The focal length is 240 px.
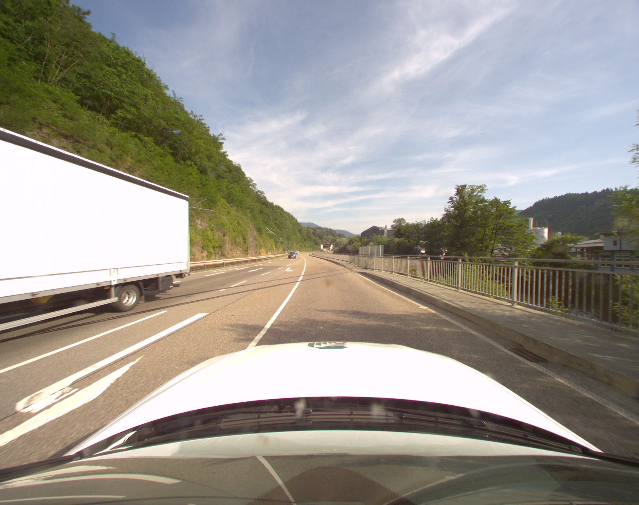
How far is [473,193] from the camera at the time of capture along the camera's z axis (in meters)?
56.0

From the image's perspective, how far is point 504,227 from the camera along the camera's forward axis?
43.7m

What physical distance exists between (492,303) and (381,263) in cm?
1187

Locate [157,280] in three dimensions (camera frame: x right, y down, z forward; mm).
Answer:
(-5429, 938, 7808)

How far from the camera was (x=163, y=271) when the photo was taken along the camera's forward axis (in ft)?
25.2

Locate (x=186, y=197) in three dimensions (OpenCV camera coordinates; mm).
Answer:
(-5126, -1980, 8913)

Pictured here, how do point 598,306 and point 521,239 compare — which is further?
point 521,239

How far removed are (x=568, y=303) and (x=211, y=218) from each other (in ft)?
134

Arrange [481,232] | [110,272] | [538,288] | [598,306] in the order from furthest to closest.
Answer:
[481,232] → [110,272] → [538,288] → [598,306]

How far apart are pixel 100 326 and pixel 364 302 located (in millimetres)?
6627

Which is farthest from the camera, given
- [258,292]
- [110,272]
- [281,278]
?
[281,278]

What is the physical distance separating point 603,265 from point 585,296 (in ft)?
2.16

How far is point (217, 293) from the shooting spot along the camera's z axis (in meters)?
9.42

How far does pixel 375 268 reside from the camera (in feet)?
63.4

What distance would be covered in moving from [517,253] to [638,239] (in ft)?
157

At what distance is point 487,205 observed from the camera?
49.1 m

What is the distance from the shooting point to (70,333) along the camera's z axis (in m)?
4.95

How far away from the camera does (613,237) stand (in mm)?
3858

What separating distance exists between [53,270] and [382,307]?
7248 millimetres

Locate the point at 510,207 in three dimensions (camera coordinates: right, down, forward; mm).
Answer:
(36776, -8581, 47173)

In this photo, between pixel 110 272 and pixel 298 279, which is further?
pixel 298 279

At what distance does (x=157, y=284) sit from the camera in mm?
7739

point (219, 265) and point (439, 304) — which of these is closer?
point (439, 304)
